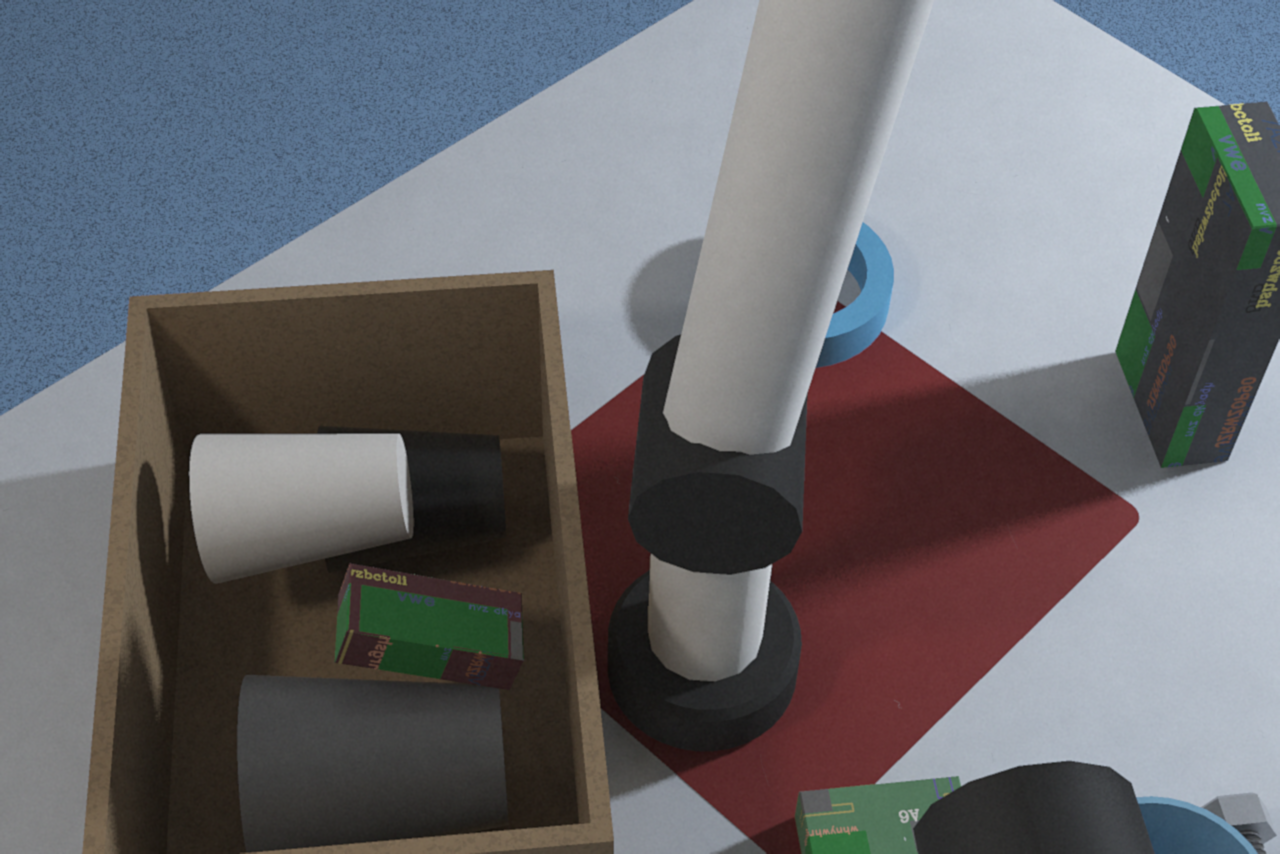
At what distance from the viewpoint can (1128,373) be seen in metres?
1.02

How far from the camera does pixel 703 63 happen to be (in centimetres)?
118.7

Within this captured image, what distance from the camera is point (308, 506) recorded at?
830 millimetres

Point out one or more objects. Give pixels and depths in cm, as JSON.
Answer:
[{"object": "cup", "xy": [367, 761], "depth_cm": 78.8}]

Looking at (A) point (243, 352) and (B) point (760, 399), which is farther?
(A) point (243, 352)

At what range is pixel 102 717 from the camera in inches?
29.62

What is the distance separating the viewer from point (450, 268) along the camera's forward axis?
3.521ft

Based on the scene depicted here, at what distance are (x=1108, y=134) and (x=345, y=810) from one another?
64.2 cm

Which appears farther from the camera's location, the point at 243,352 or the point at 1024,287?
the point at 1024,287

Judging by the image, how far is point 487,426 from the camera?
0.98 metres

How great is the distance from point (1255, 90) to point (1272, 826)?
5.364ft

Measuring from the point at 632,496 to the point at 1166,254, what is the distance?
1.162 ft

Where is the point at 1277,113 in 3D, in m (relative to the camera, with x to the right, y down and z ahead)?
(0.763, -0.375, 2.273)

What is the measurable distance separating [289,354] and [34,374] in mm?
1154

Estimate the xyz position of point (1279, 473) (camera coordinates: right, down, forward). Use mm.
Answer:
(334, 24, 992)

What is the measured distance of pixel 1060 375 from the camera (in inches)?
40.62

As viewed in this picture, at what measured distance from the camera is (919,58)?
3.918 feet

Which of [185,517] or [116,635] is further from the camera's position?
[185,517]
